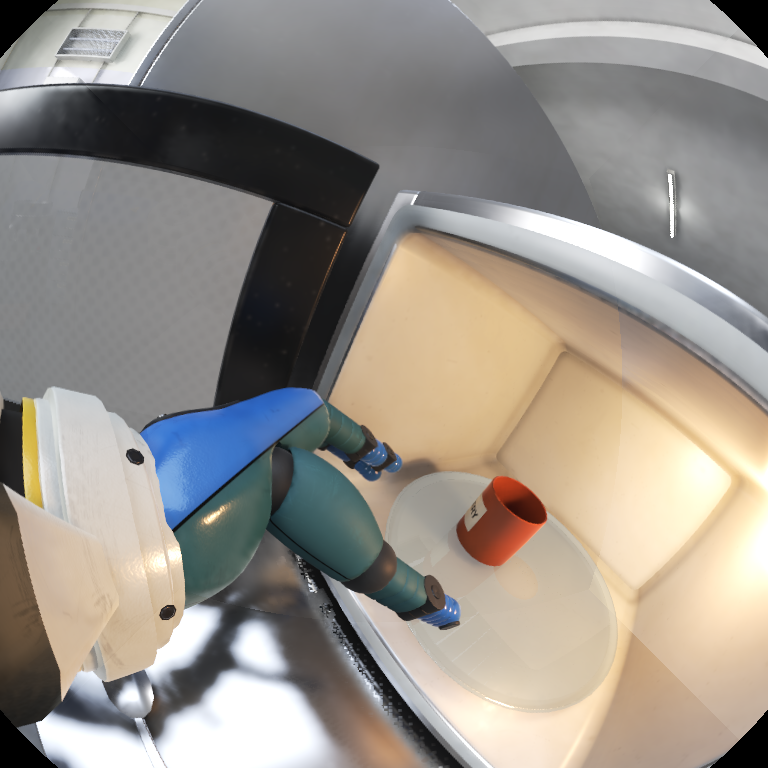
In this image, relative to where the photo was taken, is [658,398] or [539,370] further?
[539,370]

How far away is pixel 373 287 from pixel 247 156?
0.366ft

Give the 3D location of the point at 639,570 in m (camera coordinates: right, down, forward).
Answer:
(0.340, 0.248, 0.246)

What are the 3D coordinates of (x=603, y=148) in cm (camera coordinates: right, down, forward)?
(223.6, -239.9, 183.5)

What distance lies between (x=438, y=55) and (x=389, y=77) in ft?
0.26

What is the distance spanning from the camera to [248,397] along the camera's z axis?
180 mm

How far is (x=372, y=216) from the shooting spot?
0.914 feet

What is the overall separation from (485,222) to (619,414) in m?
0.34

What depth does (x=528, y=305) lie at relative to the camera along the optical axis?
0.776 feet

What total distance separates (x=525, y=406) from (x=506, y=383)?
92 mm

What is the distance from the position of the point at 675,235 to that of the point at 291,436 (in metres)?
4.63

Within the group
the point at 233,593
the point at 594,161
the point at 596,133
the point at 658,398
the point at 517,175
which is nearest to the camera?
the point at 233,593

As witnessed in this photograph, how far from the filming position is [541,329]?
33.1 cm

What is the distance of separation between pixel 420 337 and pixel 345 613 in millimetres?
220

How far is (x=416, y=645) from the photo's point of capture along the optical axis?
0.495 ft

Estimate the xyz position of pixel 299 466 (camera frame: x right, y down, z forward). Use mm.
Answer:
(-24, 23, 81)

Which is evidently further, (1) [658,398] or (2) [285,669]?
(1) [658,398]

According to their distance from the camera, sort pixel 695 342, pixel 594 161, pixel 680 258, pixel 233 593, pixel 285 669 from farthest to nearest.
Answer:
1. pixel 680 258
2. pixel 594 161
3. pixel 233 593
4. pixel 285 669
5. pixel 695 342

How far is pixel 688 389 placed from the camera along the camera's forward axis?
10.0cm

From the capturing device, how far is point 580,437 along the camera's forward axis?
35.1 centimetres

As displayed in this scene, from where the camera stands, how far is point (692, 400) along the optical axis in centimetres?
11.1

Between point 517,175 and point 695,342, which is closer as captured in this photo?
point 695,342

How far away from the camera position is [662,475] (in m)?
0.25
